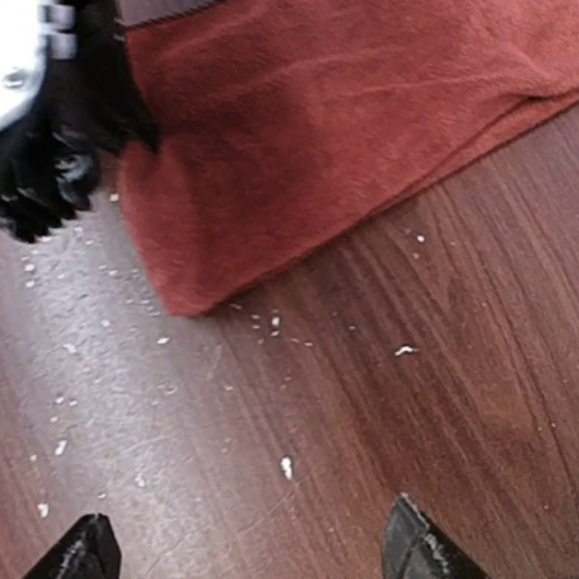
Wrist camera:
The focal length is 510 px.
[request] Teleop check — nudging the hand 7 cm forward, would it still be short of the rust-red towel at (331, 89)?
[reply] Yes.
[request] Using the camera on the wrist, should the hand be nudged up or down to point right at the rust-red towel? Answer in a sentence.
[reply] For pointing at the rust-red towel, the required shift in the wrist image is up.
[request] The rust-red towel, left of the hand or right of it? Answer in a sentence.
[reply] In the photo, the rust-red towel is found to the right of the gripper.
